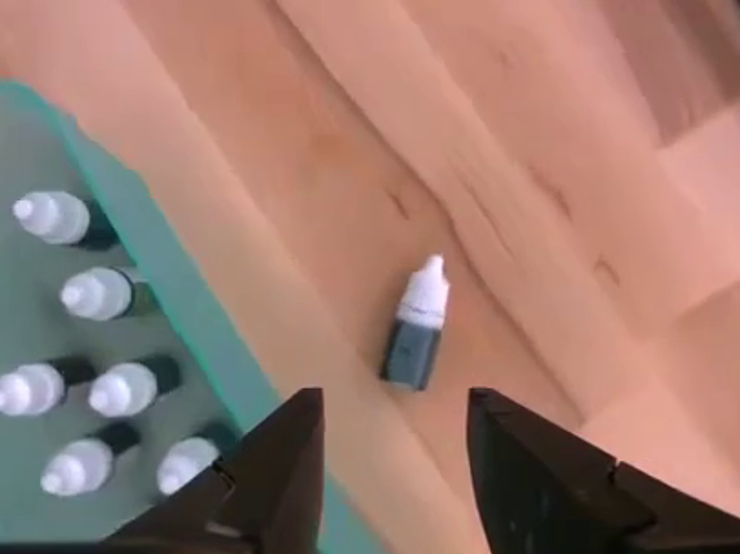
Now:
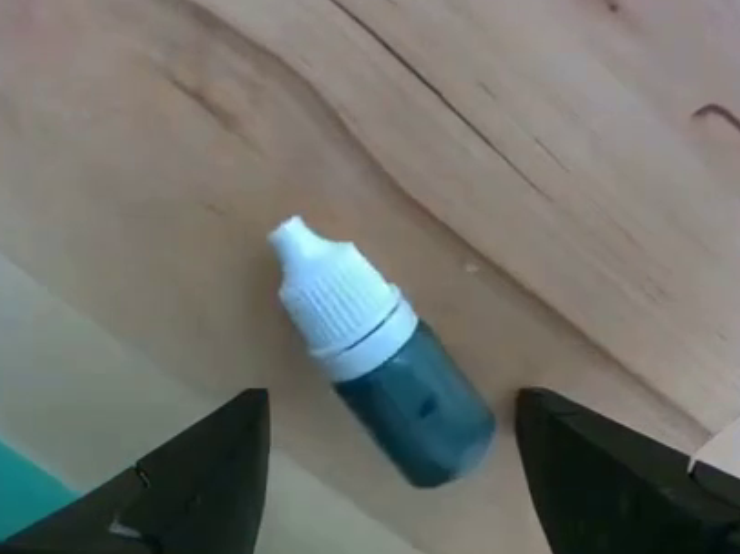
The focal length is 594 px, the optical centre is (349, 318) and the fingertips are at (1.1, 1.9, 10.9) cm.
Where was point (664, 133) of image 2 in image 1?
[581, 269]
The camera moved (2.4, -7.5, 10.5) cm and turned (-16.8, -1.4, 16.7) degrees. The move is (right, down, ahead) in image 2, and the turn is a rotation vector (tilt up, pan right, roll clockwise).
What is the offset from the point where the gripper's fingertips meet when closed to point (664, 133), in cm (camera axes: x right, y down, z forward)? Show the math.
In image 1: (581, 269)
Lens distortion: small
Without the rotation = (581, 269) rotated by (16.8, 1.4, -16.7) degrees = (566, 9)
Parallax in y = 9 - 133 = -124 px
Pixels from centre = 9 - 318 = -309 px
Depth = (focal length × move down - pixels from centre × move ahead) / parallax = (594 × (-7.5) - (-309) × 10.5) / (-124) = (-4455 - (-3244.5)) / (-124) = -1210.5 / (-124) = 9.8 cm
Right of the camera = (x - centre x) × depth / focal length = (664 - 349) × 9.8 / 594 = 5.2 cm
Down from the camera = (y - centre y) × depth / focal length = (133 - 318) × 9.8 / 594 = -3.1 cm
From the fingertips = (right, down, depth) - fingertips = (5.2, -3.1, 9.8) - (1.1, 1.9, 10.9) = (4.1, -5.0, -1.1) cm
Between the fingers? no
